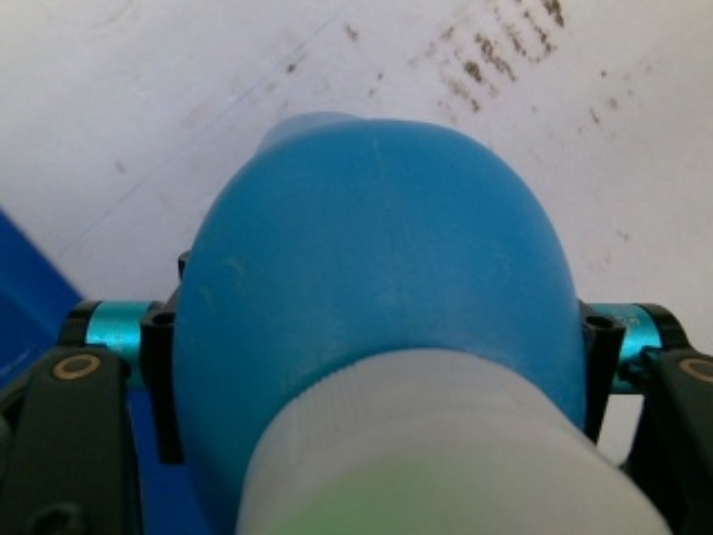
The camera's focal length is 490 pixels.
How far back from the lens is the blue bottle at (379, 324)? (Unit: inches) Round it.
Roughly 3 in
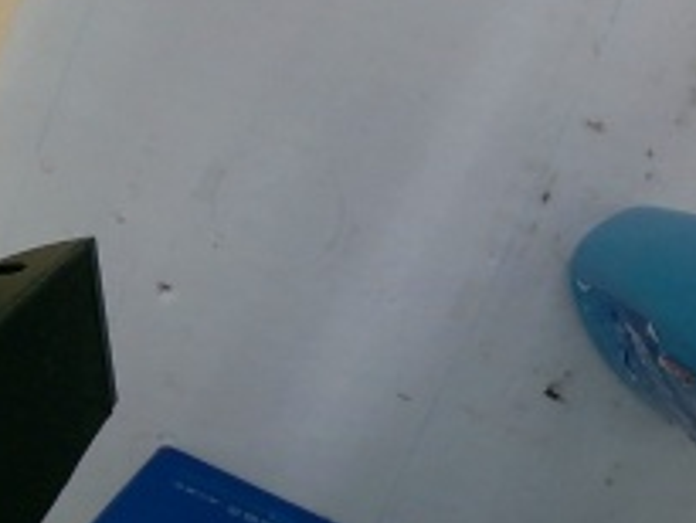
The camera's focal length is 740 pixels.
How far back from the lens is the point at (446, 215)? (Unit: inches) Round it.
Roughly 11 in
